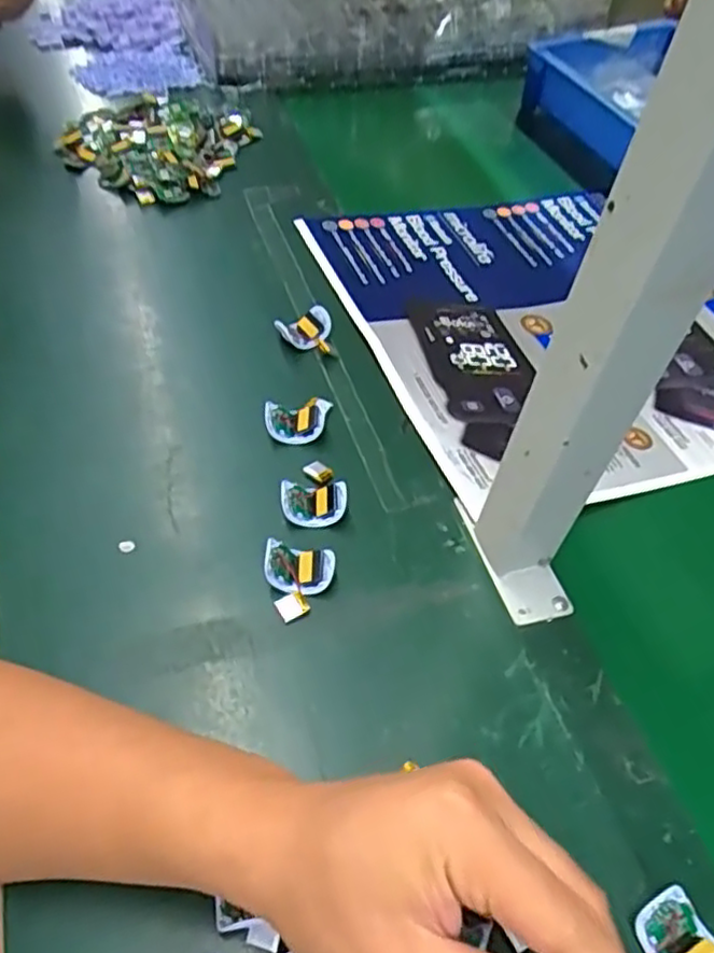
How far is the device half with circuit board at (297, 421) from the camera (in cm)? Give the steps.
Endpoints: (263, 406), (332, 406)
Actual size ≈ 5.0 cm
Size in the image = 332 − 263 = 69 px
Focal length ≈ 710 px
Depth = focal length × actual size ÷ size in the image = 710 × 5.0 ÷ 69 = 51.4 cm
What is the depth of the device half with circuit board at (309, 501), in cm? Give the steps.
Endpoints: (280, 504), (347, 504)
Actual size ≈ 4.4 cm
Size in the image = 347 − 280 = 67 px
Depth = focal length × actual size ÷ size in the image = 710 × 4.4 ÷ 67 = 46.6 cm
